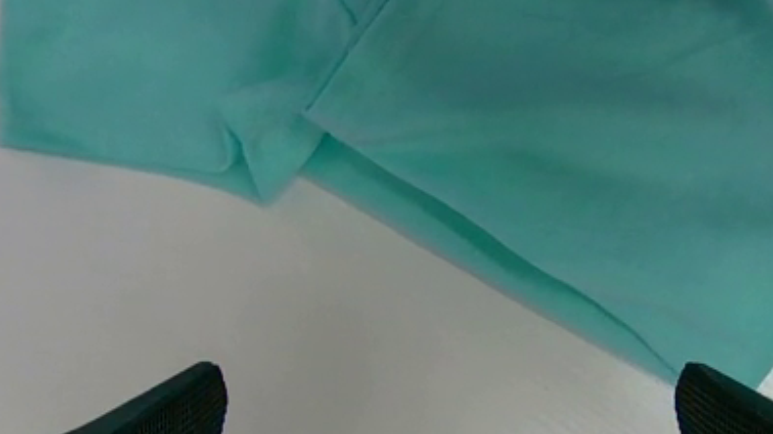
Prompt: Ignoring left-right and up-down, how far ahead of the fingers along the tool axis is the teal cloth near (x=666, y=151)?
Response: 13.5 cm.

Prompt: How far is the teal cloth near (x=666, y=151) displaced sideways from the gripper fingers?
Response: Right by 7.7 cm.

